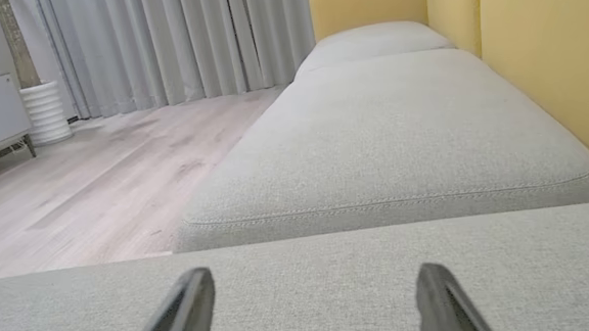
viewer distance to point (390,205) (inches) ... 23.1
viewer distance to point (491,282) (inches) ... 12.1
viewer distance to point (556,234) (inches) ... 14.2
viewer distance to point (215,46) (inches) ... 149.8
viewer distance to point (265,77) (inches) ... 150.5
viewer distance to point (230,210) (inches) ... 25.3
